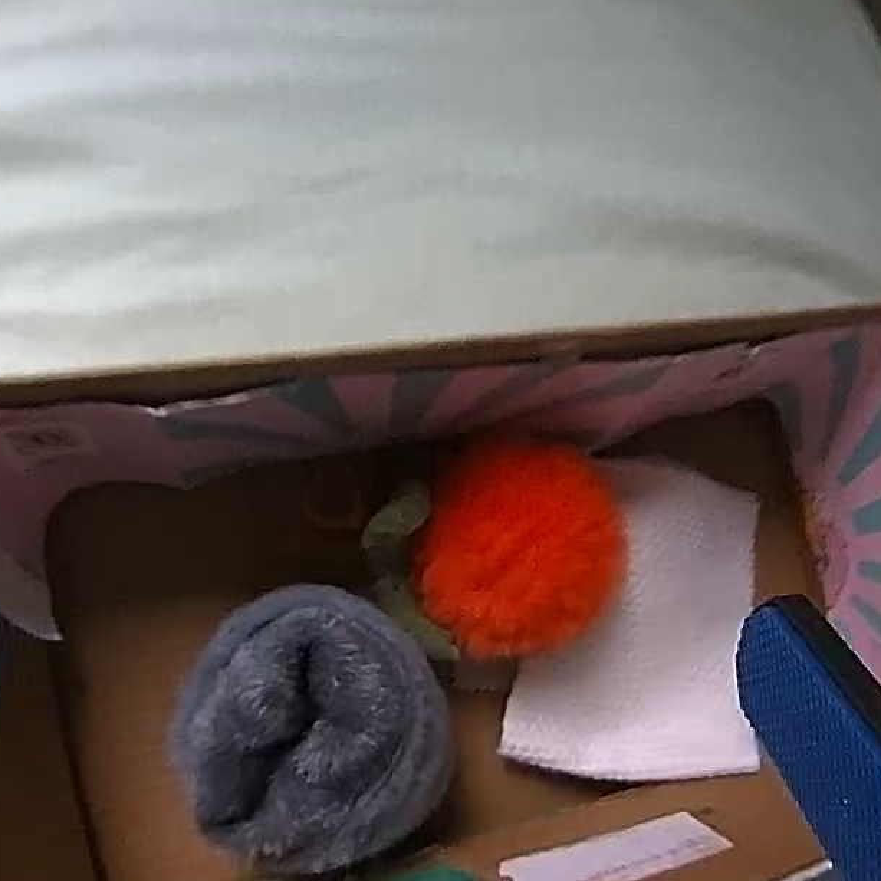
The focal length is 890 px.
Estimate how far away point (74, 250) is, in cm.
31.4
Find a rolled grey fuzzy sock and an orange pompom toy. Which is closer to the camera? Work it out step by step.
Rolled grey fuzzy sock: pixel (318, 745), depth ≈ 21.1 cm
Orange pompom toy: pixel (520, 546), depth ≈ 24.3 cm
Compare the depths: 21.1 < 24.3
Answer: rolled grey fuzzy sock
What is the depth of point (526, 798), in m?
0.271
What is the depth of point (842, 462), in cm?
27.2
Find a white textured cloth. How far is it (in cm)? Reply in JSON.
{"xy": [641, 633], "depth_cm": 27.6}
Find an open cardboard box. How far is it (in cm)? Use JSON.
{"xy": [26, 877], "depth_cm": 19.7}
